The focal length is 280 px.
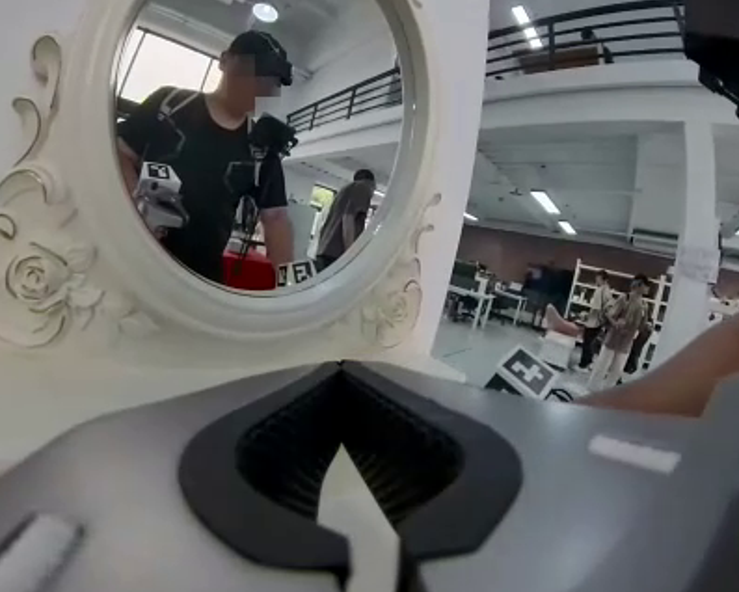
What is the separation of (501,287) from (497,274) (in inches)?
9.81

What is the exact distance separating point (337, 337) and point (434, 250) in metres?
0.259

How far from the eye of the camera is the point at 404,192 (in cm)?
46.4

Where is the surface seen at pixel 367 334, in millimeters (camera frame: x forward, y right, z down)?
(501, -3, 67)

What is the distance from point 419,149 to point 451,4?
396 mm

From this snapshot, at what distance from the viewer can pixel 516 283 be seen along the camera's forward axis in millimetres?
5025

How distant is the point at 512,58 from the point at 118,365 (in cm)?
363.2

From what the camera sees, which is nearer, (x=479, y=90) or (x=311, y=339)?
(x=311, y=339)

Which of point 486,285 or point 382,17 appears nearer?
point 382,17

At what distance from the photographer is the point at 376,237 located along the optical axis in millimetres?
466

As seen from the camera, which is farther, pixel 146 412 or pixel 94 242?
pixel 94 242

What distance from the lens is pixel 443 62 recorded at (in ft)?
1.426

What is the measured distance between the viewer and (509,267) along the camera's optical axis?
507.0 centimetres

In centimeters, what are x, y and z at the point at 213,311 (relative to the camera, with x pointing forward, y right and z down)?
(29.6, -17.5, 2.4)

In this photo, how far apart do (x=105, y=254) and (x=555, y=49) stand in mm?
3458

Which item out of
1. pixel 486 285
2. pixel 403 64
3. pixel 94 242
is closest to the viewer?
pixel 94 242

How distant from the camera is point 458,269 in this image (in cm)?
504.3

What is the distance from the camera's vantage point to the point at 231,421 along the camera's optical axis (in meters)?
0.069

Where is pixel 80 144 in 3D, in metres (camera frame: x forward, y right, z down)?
(0.149, -0.255, -0.119)

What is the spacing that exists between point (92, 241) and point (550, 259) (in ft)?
19.719

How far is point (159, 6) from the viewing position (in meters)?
0.147

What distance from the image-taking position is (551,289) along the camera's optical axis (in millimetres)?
4941

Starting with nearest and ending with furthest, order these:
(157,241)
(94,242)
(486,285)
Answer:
(94,242)
(157,241)
(486,285)
